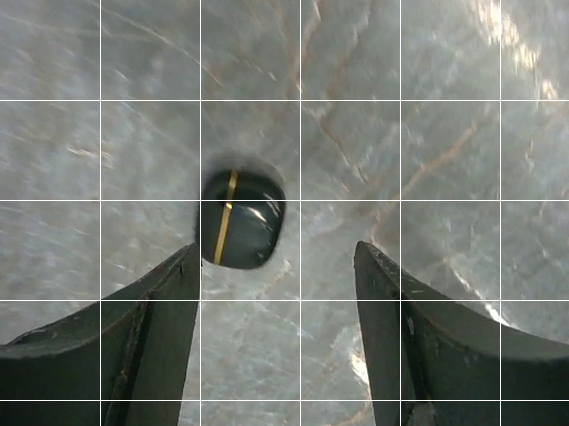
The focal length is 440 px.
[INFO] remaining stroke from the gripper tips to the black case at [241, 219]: 0.05 m
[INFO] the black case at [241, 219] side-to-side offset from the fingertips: left 0.02 m
